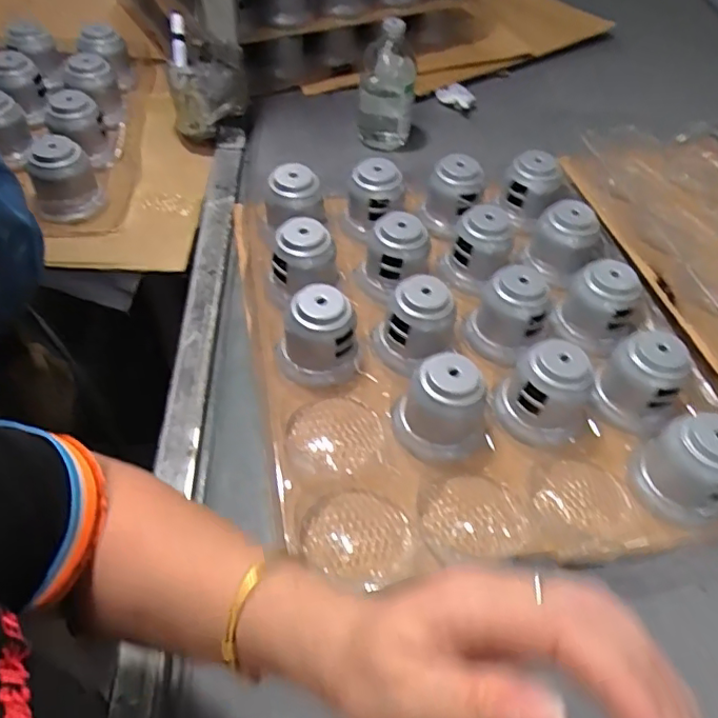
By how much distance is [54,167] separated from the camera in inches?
29.06

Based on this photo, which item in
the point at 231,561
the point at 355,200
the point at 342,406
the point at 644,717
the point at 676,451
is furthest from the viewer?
the point at 355,200

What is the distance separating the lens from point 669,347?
1.885 feet

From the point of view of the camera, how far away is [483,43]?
1086mm

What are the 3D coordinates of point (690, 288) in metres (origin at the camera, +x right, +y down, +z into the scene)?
(0.365, -0.077, 0.652)

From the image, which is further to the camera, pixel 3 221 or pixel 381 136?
pixel 381 136

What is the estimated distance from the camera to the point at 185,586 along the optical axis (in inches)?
11.47

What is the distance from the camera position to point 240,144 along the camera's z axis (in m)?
0.891

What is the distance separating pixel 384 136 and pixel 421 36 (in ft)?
1.041

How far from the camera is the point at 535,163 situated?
2.495 ft

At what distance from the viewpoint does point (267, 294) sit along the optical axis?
0.660 meters

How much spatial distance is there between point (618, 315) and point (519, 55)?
69.7cm

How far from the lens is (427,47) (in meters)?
1.138

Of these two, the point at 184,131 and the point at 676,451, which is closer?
the point at 676,451

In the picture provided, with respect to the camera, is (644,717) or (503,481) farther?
(503,481)

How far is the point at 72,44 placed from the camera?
104.1cm

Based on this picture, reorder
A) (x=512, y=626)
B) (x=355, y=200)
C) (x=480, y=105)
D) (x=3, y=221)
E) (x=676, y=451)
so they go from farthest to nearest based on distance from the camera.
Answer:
(x=480, y=105) → (x=355, y=200) → (x=676, y=451) → (x=3, y=221) → (x=512, y=626)

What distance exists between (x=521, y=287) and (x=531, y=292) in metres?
0.011

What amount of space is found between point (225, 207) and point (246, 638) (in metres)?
0.634

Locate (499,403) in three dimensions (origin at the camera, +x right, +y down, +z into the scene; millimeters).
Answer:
(149, 47, 625)

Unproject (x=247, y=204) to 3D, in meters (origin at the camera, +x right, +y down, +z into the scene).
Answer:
(-0.147, -0.204, 0.780)

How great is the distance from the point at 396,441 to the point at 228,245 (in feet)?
1.224

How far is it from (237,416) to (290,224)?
0.218m
